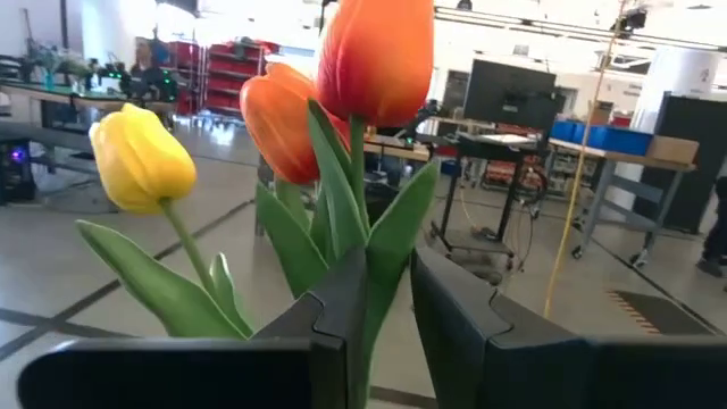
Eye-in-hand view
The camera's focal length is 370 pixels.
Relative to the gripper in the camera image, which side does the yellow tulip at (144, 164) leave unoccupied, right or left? right
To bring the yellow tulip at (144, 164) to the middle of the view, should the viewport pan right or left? left
